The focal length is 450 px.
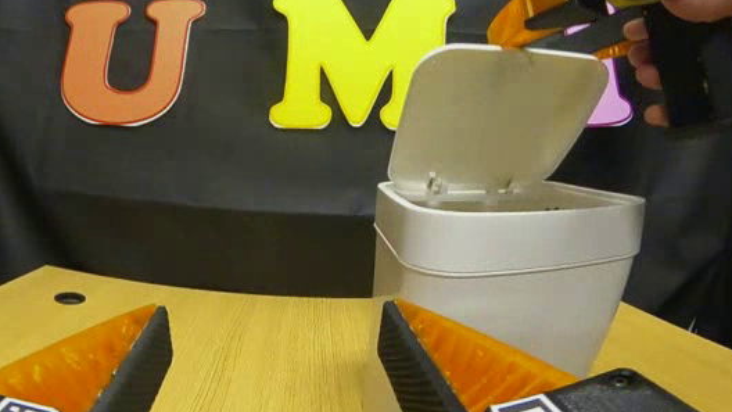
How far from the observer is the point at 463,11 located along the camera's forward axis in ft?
2.749

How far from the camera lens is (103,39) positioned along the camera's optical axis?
0.739 metres

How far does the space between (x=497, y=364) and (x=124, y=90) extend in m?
0.883

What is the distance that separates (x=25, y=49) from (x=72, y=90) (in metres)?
0.166

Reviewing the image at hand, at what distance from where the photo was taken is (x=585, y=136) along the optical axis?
2.749ft

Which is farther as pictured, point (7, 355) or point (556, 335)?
point (7, 355)

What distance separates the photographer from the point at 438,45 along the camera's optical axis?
831 millimetres

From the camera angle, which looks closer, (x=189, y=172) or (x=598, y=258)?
(x=598, y=258)

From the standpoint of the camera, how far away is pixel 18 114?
69.5cm

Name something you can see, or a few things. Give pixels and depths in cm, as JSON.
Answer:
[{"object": "bin", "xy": [502, 269], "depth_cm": 28.4}]

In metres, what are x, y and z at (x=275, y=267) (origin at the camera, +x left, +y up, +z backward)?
(0.169, -0.137, -0.837)

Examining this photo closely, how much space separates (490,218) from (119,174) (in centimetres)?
75.1

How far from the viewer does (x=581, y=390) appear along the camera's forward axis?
0.089m

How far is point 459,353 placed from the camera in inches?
5.16

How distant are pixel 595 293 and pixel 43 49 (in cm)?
104.0

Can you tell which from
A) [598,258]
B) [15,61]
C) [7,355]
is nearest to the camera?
[598,258]

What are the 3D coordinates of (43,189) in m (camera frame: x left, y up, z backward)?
(0.666, 0.010, -0.753)

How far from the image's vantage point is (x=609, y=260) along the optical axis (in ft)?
0.982
